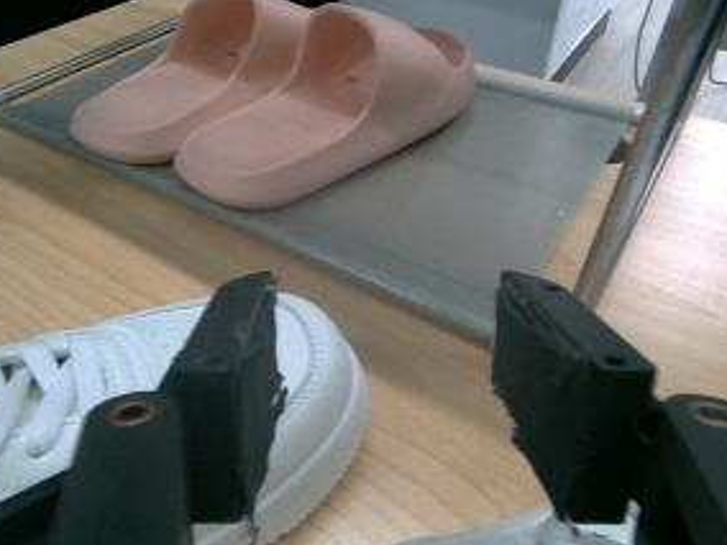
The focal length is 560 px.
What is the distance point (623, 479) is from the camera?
0.250 ft

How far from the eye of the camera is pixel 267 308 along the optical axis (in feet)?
0.308

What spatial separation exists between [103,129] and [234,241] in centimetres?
12.6

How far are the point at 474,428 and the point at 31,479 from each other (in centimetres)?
16.6

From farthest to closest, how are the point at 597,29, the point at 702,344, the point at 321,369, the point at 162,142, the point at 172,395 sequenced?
1. the point at 597,29
2. the point at 162,142
3. the point at 702,344
4. the point at 321,369
5. the point at 172,395

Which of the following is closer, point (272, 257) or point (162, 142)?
point (272, 257)

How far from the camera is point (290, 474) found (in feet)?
0.608

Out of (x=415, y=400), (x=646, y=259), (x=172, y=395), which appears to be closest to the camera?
(x=172, y=395)

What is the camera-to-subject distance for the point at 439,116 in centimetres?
39.8

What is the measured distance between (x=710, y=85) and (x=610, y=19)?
0.609 m

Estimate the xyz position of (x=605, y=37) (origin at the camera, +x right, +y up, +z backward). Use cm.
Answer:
(91.8, 89.6, -216.6)

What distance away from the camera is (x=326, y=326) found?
205 mm

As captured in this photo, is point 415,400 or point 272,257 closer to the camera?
point 415,400

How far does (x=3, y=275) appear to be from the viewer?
304 millimetres

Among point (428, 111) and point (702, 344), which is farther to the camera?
point (428, 111)

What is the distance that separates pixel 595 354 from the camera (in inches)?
2.94

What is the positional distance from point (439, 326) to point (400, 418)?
0.057 m

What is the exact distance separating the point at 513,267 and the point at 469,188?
0.075 m

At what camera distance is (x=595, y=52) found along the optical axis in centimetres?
206.9

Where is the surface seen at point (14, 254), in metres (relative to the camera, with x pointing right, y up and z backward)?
(-0.205, 0.010, -0.316)

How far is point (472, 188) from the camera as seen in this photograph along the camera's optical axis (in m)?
0.359

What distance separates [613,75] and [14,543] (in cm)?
219.0

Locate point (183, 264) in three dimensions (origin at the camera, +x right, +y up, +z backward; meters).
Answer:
(-0.102, 0.004, -0.310)
